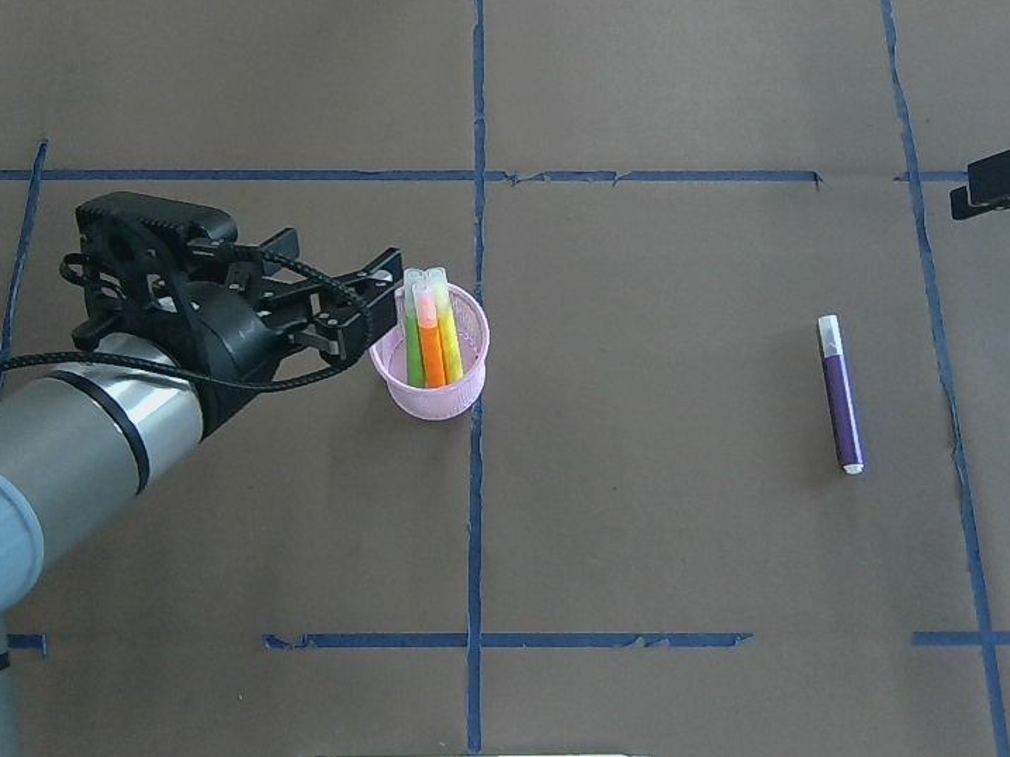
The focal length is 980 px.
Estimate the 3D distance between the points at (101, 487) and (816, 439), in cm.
57.8
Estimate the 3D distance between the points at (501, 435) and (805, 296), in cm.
29.3
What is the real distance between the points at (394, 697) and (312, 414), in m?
0.231
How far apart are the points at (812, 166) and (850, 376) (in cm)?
20.0
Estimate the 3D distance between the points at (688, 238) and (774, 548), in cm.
27.5
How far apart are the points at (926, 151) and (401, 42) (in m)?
0.502
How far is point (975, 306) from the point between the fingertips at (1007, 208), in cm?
17.7
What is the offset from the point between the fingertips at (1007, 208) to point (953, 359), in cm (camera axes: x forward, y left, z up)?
13.6, -2.3, -11.7
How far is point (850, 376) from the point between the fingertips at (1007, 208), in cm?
19.3
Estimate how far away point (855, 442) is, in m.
0.807
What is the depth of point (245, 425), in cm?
81.7
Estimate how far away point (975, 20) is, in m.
0.971
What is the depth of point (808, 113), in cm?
92.7
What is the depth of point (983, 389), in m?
0.830
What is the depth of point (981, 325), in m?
0.853
